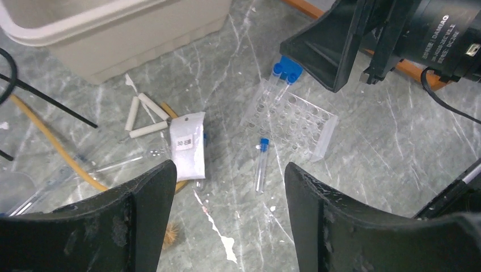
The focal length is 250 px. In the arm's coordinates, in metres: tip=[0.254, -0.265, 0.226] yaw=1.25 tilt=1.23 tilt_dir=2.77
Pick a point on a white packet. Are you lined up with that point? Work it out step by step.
White packet: at (186, 130)
Where the gripper would land, going straight down: (212, 198)
Offset right in the picture ≈ -0.043 m
Offset up in the picture ≈ 0.091 m
Picture right, in the arm's axes = (cos(yaw), sin(yaw)) = (cos(1.25), sin(1.25)) = (0.315, 0.949)
Picture up, in the arm's axes = (-sin(yaw), cos(yaw)) = (-0.949, 0.315)
Move = offset right × picture right + offset up × picture up = -0.043 × (0.315, 0.949) + 0.091 × (-0.949, 0.315) = (-0.100, -0.012) m
Goal = tip + move = (0.254, -0.265) + (-0.100, -0.012) = (0.154, -0.277) m
Distance to move = √((-0.100)² + (-0.012)²) = 0.101 m
Lined up (within 0.02 m)? 0.101 ≥ 0.02, so no
